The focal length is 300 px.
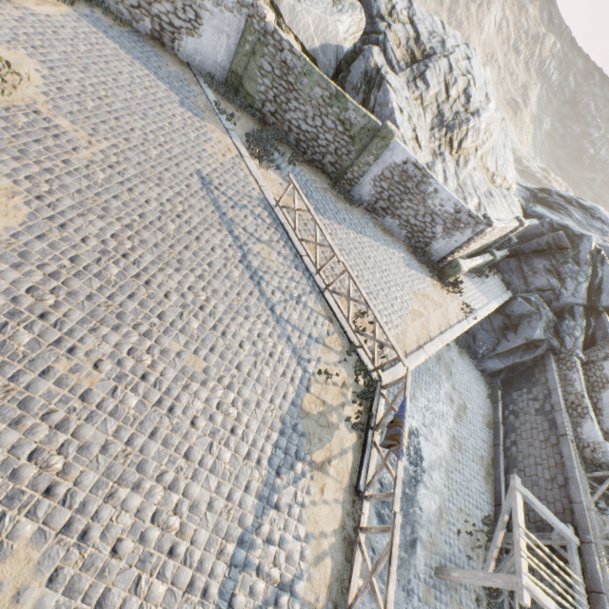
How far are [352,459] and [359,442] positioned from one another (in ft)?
1.59

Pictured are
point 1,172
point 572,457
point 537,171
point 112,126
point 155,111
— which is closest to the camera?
point 1,172

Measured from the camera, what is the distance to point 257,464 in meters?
6.03

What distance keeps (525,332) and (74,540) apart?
2169cm

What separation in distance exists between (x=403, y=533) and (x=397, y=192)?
43.9 feet

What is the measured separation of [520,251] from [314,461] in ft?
70.9

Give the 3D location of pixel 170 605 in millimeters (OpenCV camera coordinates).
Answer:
(-1933, 4354, 4402)

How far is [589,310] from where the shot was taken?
1870 cm

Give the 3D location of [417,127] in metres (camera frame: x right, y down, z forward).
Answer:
(5.72, -8.96, 15.45)

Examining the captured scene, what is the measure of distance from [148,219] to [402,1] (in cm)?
2096

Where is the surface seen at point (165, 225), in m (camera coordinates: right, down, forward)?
(-3.57, -2.03, 7.80)

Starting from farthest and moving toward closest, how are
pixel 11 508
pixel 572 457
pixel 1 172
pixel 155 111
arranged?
pixel 572 457
pixel 155 111
pixel 1 172
pixel 11 508

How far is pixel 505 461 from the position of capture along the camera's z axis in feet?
49.7

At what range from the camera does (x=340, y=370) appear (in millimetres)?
8477

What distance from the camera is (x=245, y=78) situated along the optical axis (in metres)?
12.5

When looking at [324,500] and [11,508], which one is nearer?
[11,508]

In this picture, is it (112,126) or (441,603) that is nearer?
(112,126)

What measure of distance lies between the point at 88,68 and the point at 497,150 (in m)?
25.7

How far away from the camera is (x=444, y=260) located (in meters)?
15.0

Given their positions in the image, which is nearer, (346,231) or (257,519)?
(257,519)

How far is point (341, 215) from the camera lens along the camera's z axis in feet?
42.7

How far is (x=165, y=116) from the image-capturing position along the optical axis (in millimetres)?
10031

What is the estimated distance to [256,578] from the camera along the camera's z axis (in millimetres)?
5105
